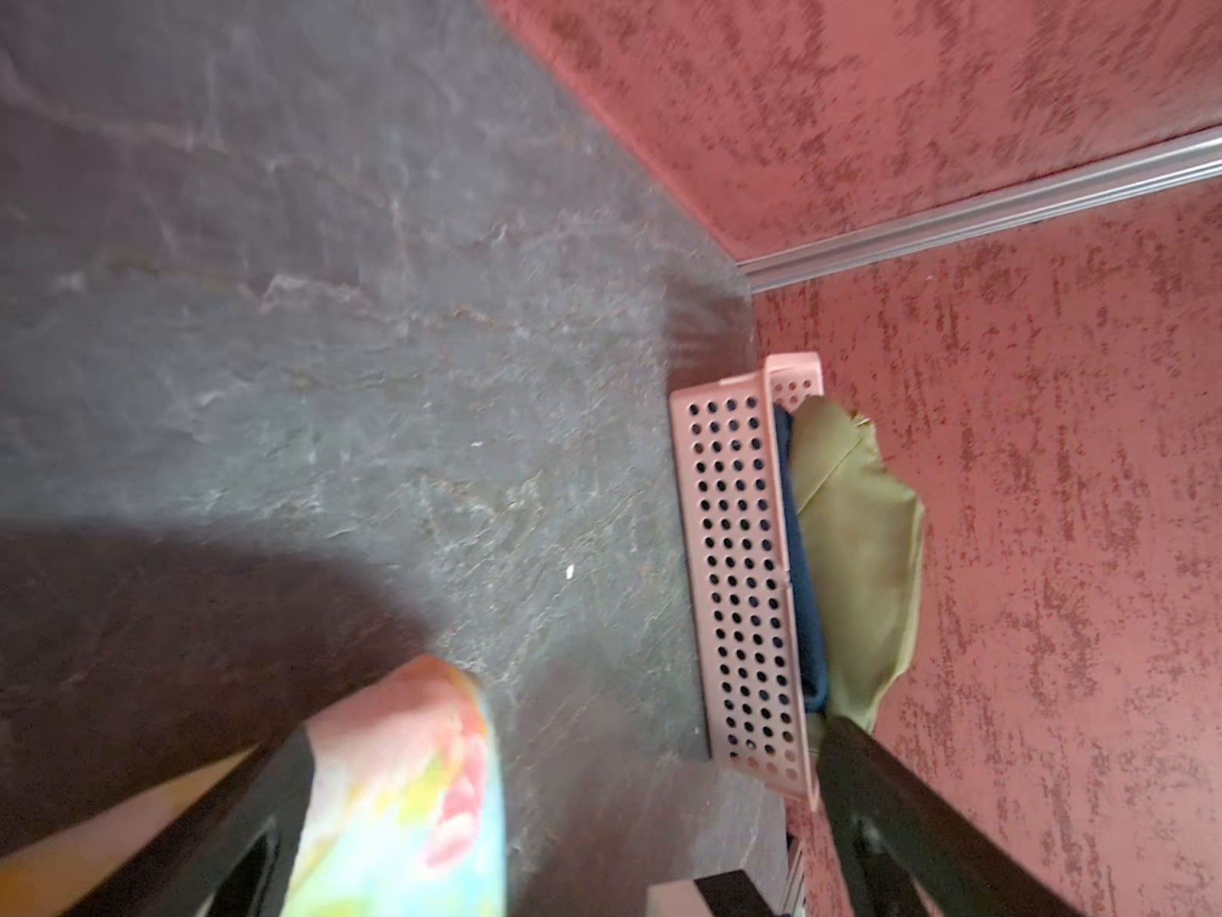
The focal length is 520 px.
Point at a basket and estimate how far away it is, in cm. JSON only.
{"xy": [725, 447], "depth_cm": 40.4}
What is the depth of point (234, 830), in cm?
7.3
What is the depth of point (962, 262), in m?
0.605
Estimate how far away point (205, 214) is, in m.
0.153
